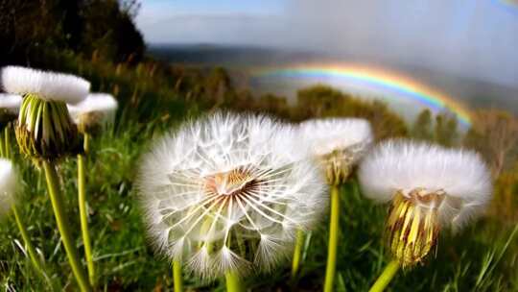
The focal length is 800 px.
camera to the wildflower stalk near <83, 207> distance pls

31.3 cm

